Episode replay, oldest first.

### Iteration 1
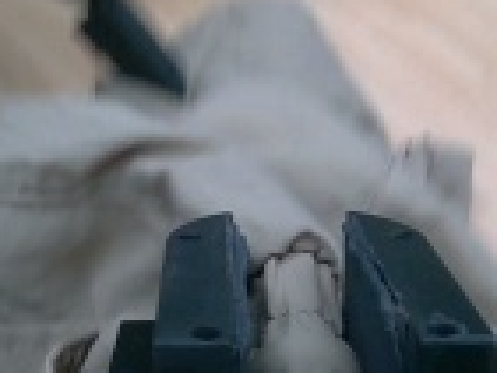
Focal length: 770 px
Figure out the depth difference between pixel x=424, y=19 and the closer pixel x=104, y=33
around 11.5cm
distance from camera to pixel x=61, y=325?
around 17.0cm
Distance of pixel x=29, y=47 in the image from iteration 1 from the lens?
around 31.4cm
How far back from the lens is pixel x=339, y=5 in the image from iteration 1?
around 35.7cm

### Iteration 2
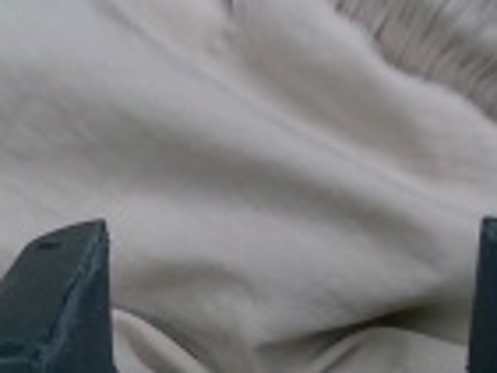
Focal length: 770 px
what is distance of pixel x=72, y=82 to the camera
around 19.3cm
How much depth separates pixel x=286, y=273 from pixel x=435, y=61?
around 4.1cm
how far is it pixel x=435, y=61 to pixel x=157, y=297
around 10.7cm

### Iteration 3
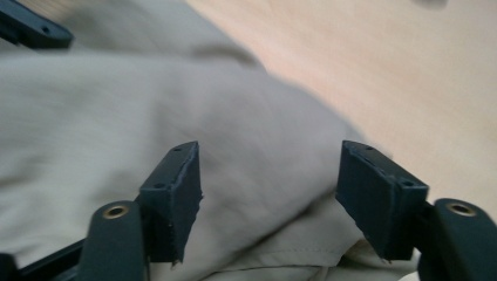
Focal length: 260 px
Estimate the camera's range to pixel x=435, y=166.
around 17.6cm
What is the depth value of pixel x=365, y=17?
around 25.2cm
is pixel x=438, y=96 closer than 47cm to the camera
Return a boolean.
true
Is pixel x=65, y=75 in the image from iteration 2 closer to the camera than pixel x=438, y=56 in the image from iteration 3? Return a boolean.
true
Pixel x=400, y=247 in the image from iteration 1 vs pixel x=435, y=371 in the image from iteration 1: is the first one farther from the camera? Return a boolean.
true
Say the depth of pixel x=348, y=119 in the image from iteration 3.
around 19.1cm
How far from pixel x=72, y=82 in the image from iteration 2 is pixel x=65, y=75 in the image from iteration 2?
around 0.3cm
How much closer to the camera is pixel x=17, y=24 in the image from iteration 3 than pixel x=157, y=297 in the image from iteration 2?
8.2cm
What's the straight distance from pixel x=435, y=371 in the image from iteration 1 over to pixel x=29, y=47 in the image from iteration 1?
around 27.2cm
